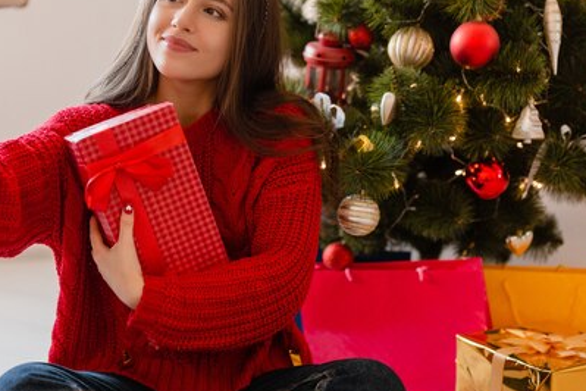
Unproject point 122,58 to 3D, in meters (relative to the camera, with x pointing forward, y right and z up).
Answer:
(1.32, -0.23, 0.19)

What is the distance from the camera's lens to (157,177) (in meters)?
1.09

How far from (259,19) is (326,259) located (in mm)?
442

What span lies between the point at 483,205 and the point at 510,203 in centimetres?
5

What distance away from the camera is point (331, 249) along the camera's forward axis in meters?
1.56

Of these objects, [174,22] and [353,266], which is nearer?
[174,22]

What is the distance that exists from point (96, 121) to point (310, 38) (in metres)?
0.59

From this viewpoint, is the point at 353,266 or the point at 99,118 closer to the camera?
the point at 99,118

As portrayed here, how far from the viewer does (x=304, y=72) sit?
1647mm

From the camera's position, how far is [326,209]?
161 cm

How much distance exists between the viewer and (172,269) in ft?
3.76

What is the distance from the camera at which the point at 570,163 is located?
5.19ft

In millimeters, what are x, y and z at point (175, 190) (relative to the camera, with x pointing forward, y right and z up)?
(1119, -135, 6)

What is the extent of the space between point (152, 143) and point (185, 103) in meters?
0.23

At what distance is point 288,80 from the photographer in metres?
1.64

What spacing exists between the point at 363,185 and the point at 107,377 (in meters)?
0.50

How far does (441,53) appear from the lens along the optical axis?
61.7 inches

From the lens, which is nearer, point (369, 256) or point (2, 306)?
point (369, 256)

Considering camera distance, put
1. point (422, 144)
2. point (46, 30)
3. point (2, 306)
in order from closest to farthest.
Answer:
point (422, 144) < point (2, 306) < point (46, 30)

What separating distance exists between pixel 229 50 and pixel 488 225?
0.65 metres

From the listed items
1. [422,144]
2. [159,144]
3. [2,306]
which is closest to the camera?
[159,144]

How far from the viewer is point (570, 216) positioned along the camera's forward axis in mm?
2180

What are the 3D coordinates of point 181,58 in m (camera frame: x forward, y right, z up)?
(1.23, -0.14, 0.17)
